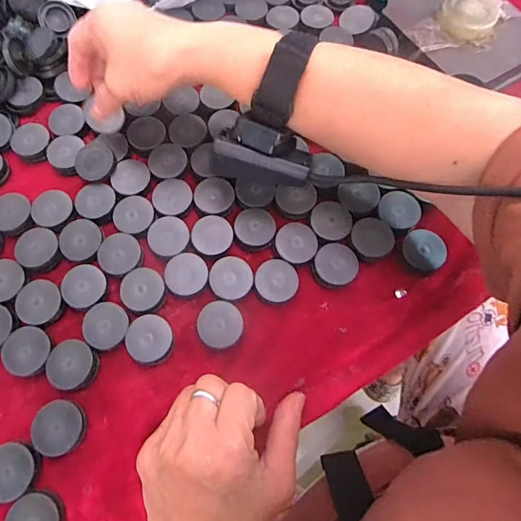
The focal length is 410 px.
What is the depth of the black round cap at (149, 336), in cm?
29.5
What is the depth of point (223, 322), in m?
0.291
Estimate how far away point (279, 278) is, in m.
0.303
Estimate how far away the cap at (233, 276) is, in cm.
31.1
